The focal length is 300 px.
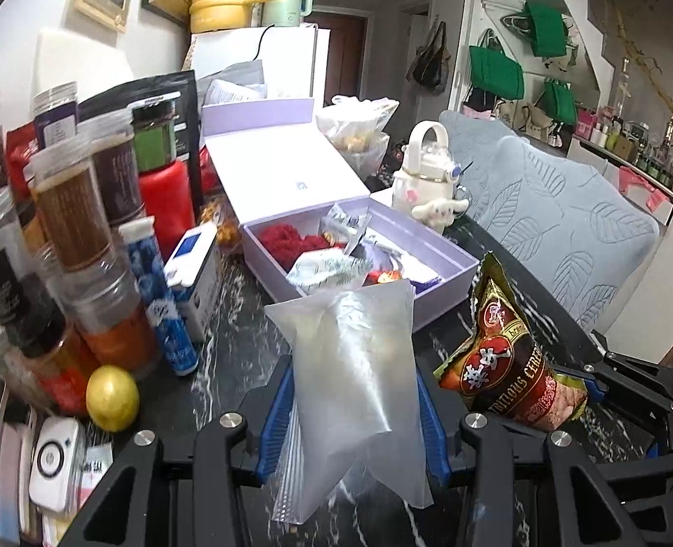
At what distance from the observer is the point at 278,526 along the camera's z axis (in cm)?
15.5

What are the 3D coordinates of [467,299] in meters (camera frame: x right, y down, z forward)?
(0.179, 0.034, 0.379)

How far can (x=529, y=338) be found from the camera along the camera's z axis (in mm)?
98

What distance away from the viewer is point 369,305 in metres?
0.110

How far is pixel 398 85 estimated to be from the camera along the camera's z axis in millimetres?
2612

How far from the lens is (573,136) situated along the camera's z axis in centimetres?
121.2

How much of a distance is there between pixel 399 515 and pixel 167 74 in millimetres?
581

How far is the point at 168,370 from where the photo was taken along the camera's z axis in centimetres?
25.5

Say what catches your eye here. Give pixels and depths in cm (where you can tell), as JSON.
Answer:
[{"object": "lemon", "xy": [112, 398], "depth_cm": 17.8}, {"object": "white kettle", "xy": [429, 171], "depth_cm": 39.3}, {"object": "clear bag", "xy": [352, 370]}, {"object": "red canister", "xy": [167, 197], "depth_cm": 29.2}]

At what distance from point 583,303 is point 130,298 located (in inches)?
26.83

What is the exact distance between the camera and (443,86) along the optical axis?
5.983 ft

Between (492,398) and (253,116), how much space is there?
0.544 meters

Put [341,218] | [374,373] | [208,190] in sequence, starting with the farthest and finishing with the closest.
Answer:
[208,190] → [341,218] → [374,373]

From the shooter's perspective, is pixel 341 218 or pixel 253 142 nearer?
pixel 341 218

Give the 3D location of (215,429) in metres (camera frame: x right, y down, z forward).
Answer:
(-0.035, 0.043, 0.071)

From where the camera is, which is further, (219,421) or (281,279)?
(281,279)

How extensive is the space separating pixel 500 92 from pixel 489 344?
6.980 ft

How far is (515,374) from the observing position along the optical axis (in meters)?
0.092
